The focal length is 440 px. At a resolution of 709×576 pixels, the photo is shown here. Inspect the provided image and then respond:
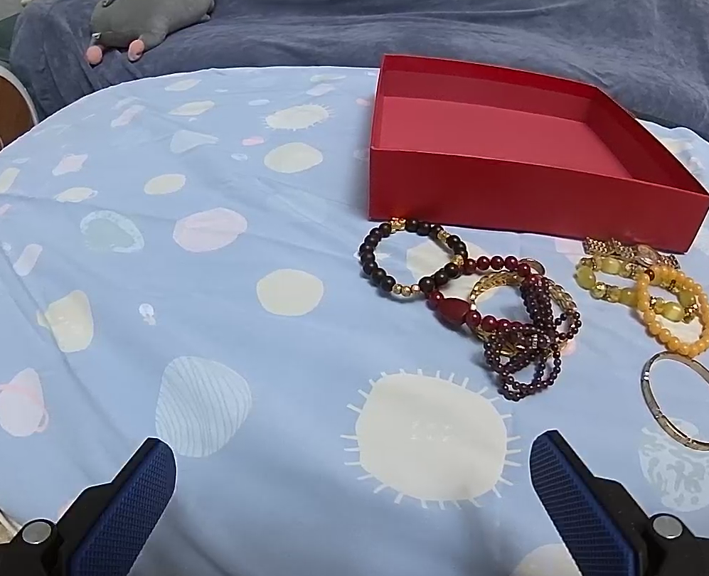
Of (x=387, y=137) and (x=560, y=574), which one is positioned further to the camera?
(x=387, y=137)

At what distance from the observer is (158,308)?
0.213 meters

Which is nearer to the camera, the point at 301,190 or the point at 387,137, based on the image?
the point at 301,190

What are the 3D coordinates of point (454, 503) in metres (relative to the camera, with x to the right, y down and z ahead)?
(0.037, 0.078, 0.142)

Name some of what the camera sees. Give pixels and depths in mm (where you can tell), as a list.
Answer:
- empty red box (520, 146): 360 mm
- thin gold bangle (687, 402)

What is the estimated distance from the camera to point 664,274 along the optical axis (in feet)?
0.746

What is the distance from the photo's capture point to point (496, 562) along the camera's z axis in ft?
0.406

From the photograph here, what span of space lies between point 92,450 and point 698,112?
1.338 metres

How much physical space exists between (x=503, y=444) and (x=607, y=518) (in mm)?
96

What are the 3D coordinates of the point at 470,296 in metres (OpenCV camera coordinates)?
(0.059, 0.004, 0.217)

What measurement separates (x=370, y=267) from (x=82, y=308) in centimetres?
16.3

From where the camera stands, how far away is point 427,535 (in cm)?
13.4

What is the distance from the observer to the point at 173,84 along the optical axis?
0.521 metres

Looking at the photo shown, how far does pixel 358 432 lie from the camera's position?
165mm

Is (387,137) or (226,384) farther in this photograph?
(387,137)

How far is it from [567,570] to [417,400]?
3.67 inches

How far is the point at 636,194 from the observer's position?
0.232 metres

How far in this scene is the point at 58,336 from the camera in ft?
0.638
